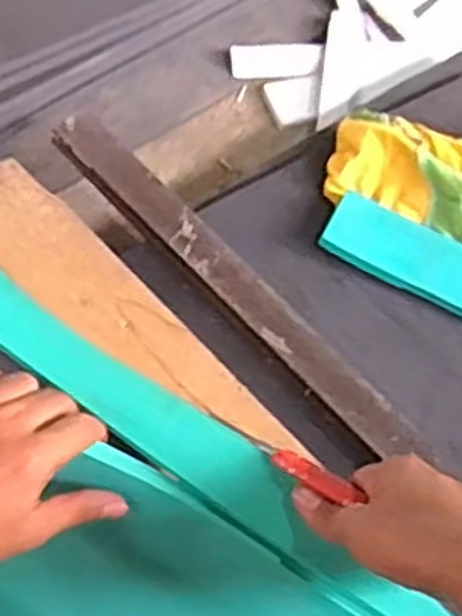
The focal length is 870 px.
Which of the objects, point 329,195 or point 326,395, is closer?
point 326,395

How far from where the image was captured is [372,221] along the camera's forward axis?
1.008 metres

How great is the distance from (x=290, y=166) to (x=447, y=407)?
0.334 m

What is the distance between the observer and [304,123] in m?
1.179

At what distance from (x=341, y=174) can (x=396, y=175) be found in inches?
2.36

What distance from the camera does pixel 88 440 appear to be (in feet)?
1.637

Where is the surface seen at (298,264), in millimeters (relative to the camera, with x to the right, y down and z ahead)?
(74, -45, 1012)

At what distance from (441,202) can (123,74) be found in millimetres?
438

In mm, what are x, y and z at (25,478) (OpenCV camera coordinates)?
(-114, 94, 465)

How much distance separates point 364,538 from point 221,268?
1.630ft

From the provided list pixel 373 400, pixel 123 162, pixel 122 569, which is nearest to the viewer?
pixel 122 569

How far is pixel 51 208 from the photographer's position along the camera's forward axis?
964 mm

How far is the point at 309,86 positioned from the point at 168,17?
0.668 ft

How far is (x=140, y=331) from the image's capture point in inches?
34.78

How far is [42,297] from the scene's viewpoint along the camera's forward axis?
2.910ft

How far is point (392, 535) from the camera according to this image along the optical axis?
1.520 ft

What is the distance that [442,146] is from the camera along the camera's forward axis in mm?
1024

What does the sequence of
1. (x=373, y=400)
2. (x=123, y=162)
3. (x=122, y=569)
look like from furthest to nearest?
(x=123, y=162)
(x=373, y=400)
(x=122, y=569)

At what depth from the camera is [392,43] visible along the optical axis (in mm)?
1290

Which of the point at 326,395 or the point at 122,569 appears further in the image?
the point at 326,395

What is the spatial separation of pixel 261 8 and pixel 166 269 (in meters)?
0.465

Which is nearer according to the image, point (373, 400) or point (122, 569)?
point (122, 569)

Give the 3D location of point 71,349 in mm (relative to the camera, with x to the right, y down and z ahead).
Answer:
(-102, 27, 547)
